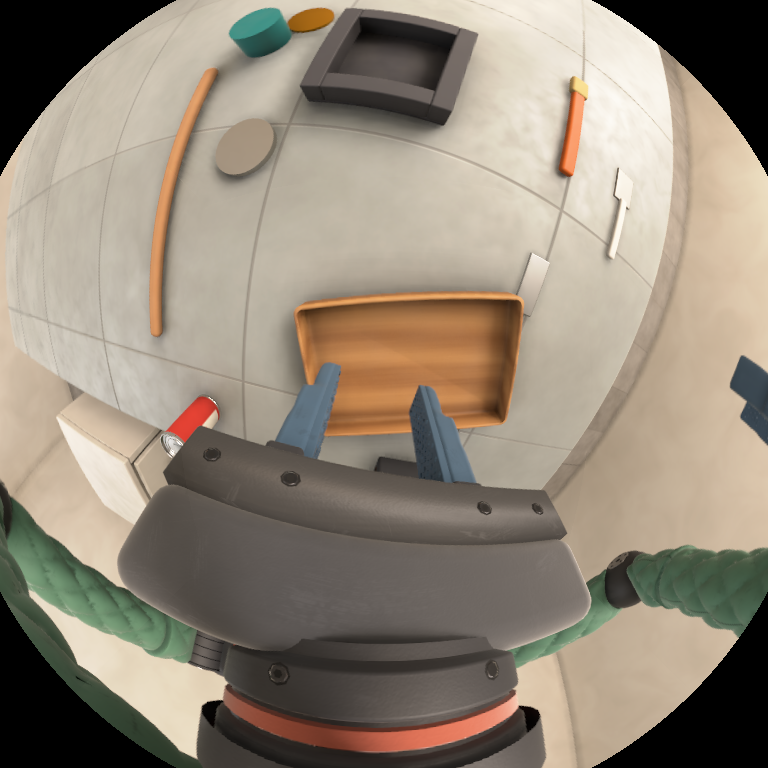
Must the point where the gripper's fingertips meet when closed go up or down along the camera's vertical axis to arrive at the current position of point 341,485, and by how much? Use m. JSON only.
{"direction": "down", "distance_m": 0.021}

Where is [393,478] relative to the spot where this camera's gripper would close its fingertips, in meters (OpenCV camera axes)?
(0.007, 0.021, -0.088)

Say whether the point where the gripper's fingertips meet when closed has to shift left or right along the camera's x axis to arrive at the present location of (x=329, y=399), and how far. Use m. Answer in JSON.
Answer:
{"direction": "left", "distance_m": 0.019}

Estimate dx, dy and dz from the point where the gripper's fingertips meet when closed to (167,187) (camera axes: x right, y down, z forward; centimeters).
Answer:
(-23.6, -22.2, 0.9)

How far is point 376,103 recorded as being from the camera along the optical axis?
14.3cm

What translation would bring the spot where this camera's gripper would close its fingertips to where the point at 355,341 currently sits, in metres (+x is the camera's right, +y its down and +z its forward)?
(-0.025, -0.047, 0.115)

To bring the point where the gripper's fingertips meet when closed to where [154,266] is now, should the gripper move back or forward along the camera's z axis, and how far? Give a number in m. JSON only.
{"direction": "forward", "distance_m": 0.050}

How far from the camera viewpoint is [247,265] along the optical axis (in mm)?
230

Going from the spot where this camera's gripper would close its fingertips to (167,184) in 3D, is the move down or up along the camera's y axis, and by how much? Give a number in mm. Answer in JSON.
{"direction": "up", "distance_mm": 225}

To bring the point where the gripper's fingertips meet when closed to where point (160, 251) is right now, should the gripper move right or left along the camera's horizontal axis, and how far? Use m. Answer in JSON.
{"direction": "left", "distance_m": 0.255}

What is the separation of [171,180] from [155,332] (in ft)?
0.619

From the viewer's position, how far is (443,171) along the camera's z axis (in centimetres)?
19.0

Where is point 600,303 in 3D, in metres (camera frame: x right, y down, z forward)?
(0.277, -0.103, 0.246)

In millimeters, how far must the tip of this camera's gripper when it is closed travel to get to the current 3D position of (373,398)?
147

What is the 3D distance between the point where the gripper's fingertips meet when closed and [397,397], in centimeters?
14.8

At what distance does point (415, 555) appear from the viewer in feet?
0.150

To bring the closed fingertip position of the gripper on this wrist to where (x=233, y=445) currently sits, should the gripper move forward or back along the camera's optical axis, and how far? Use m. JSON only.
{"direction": "back", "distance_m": 0.095}

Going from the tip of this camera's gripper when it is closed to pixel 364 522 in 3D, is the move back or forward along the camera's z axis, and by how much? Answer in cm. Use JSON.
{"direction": "back", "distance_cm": 10.2}
